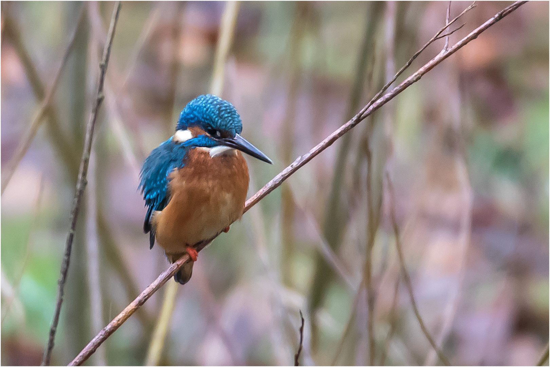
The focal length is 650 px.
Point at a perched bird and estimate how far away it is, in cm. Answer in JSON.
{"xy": [196, 180], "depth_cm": 44.9}
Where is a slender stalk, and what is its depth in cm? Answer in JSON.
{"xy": [340, 167], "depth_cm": 63.2}
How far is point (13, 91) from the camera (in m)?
0.691
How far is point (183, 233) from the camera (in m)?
0.464
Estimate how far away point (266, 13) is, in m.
0.755
